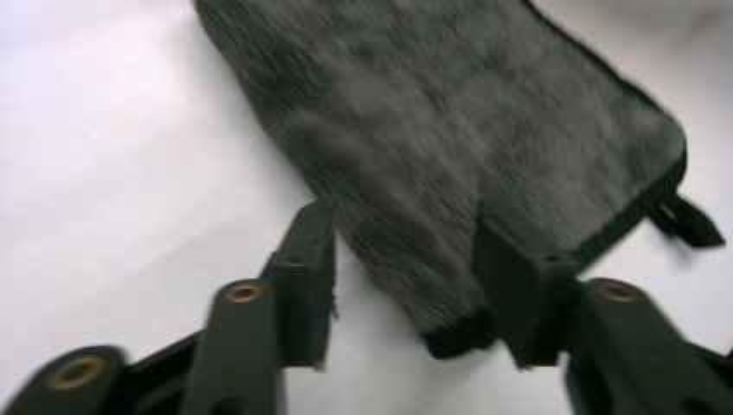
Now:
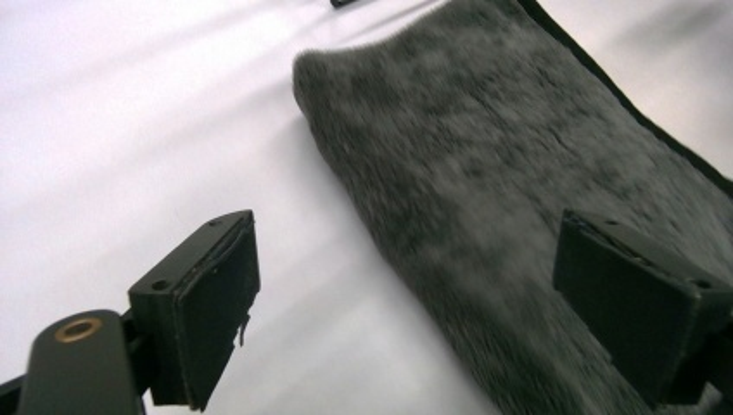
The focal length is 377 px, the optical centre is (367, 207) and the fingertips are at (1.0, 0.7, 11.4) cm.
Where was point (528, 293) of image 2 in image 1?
[400, 154]
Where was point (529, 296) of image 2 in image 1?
[401, 157]
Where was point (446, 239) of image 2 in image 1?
[321, 104]
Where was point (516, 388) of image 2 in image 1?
[372, 231]
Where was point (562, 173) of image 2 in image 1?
[453, 58]
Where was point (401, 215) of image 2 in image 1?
[275, 79]
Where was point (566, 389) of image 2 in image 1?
[422, 233]
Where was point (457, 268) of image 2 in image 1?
[330, 131]
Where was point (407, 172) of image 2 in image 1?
[285, 41]
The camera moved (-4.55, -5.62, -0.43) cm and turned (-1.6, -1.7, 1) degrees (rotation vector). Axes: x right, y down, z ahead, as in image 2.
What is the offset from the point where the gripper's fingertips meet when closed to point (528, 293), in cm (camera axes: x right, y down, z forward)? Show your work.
In image 1: (400, 154)
Lens distortion: small
Without the rotation = (400, 154) rotated by (1.6, 1.7, -1) degrees = (410, 142)
Disparity in y = 142 - 293 = -151 px
Pixels from centre = 142 - 207 = -65 px
Depth = (focal length · move down - pixels from centre · move ahead) / disparity = (377 · (-5.62) - (-65) · (-0.43)) / (-151) = (-2118.74 - 27.95) / (-151) = -2146.69 / (-151) = 14.2 cm
Right of the camera = (x - centre x) · depth / focal length = (528 - 367) · 14.2 / 377 = 6.1 cm
Down from the camera = (y - centre y) · depth / focal length = (293 - 207) · 14.2 / 377 = 3.2 cm
Offset = (right, down, depth) - fingertips = (6.1, 3.2, 14.2) - (1.0, 0.7, 11.4) = (5.1, 2.5, 2.8) cm
Is that point where the fingertips would close? no
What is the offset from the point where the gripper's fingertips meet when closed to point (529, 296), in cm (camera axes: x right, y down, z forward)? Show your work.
In image 1: (401, 157)
Lens distortion: small
Without the rotation = (401, 157) rotated by (1.6, 1.7, -1) degrees = (411, 145)
Disparity in y = 145 - 296 = -151 px
Pixels from centre = 145 - 207 = -62 px
Depth = (focal length · move down - pixels from centre · move ahead) / disparity = (377 · (-5.62) - (-62) · (-0.43)) / (-151) = (-2118.74 - 26.66) / (-151) = -2145.4 / (-151) = 14.2 cm
Right of the camera = (x - centre x) · depth / focal length = (529 - 367) · 14.2 / 377 = 6.1 cm
Down from the camera = (y - centre y) · depth / focal length = (296 - 207) · 14.2 / 377 = 3.4 cm
Offset = (right, down, depth) - fingertips = (6.1, 3.4, 14.2) - (1.0, 0.7, 11.4) = (5.1, 2.7, 2.8) cm
Is that point where the fingertips would close? no
